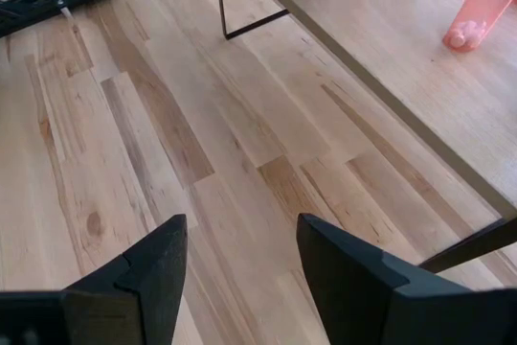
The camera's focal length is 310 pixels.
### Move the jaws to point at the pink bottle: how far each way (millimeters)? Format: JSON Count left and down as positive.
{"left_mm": -167, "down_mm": -75}

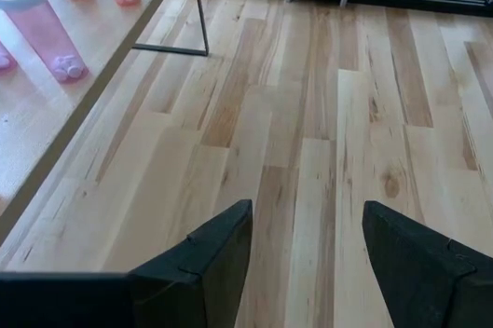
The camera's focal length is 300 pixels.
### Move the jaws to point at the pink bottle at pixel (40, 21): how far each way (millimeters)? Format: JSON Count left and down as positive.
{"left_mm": 165, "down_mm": -75}

